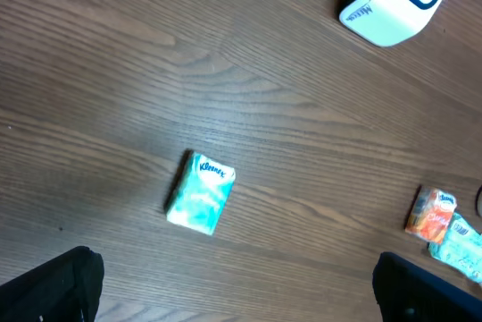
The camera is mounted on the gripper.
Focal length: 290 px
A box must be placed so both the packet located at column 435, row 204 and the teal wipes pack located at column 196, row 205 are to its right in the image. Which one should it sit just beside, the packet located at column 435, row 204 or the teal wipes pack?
the teal wipes pack

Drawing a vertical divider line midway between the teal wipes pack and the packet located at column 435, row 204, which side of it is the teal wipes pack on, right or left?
left

